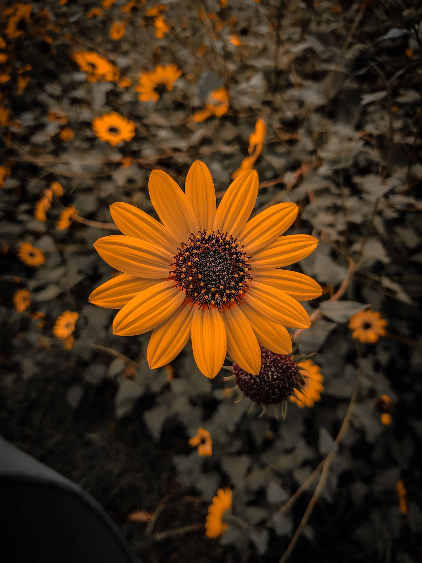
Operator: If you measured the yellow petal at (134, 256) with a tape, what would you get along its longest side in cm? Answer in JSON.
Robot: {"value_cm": 2.2}
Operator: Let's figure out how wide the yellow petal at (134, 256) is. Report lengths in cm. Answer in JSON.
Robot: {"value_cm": 1.0}
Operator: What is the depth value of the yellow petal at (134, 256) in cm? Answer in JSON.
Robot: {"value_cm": 9.9}
